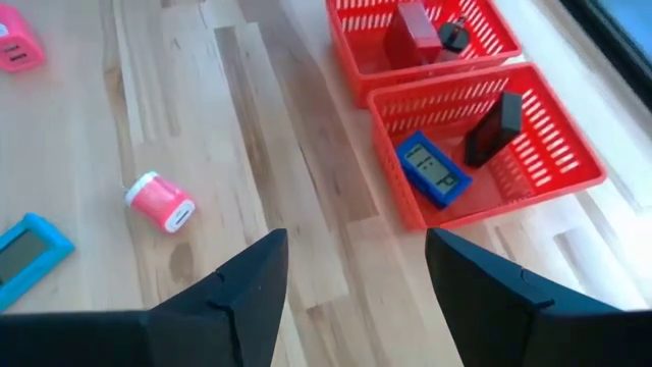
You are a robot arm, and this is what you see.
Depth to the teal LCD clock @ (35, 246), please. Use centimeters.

22 cm

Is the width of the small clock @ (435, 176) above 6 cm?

No

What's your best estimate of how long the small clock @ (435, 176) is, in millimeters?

62 mm

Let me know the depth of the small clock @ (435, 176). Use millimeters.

270 mm

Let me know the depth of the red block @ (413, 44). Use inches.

11 in

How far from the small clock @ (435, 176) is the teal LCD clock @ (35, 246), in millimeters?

294 mm

